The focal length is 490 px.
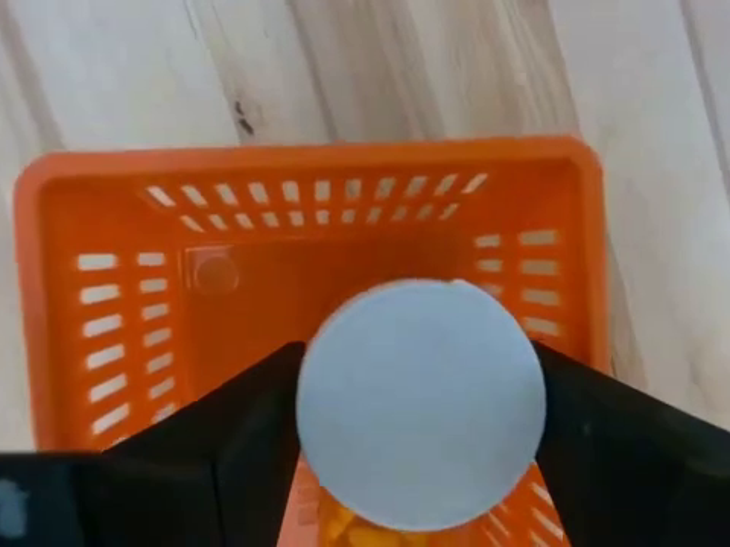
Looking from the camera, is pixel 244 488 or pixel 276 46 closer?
pixel 244 488

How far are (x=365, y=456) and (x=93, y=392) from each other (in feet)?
0.198

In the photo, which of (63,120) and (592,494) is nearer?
(592,494)

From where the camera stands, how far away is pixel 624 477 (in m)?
0.066

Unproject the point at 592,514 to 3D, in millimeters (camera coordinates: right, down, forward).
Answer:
(35, 37, 75)

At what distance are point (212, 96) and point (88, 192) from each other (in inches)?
2.49

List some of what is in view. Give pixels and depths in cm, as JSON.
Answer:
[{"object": "round white cap", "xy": [423, 398], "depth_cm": 8.4}]

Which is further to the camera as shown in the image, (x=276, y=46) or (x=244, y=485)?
(x=276, y=46)

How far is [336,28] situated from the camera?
150mm

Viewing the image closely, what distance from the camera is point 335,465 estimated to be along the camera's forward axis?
8.4cm

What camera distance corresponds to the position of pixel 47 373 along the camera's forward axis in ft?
0.298

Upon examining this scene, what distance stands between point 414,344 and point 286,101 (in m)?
0.098

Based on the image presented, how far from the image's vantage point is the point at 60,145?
0.476 ft

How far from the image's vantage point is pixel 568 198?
103 mm

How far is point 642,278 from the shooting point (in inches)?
6.33

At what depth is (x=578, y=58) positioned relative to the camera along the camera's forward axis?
156 mm

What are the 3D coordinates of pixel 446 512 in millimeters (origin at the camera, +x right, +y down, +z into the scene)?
(14, 42, 84)

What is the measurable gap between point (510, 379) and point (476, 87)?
0.104 metres
